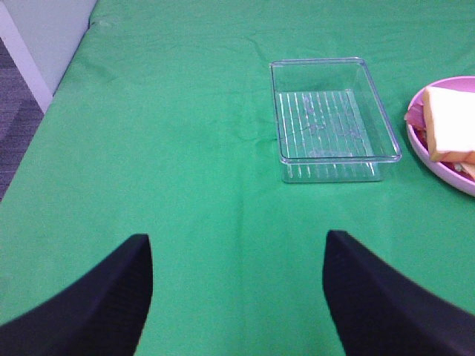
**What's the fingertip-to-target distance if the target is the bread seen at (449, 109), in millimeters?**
423mm

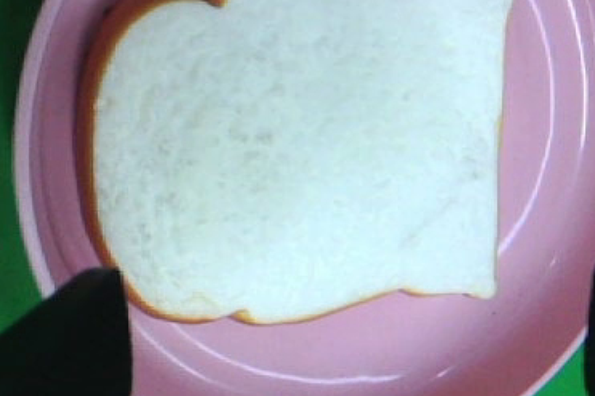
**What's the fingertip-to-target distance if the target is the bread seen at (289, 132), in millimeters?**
107mm

